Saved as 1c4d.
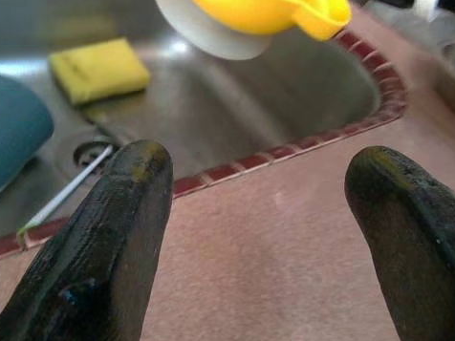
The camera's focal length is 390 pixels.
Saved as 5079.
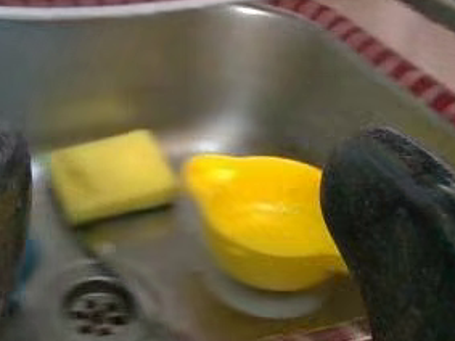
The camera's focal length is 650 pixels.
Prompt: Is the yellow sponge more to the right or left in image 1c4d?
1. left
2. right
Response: 1.

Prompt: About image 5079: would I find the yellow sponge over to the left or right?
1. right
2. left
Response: 2.

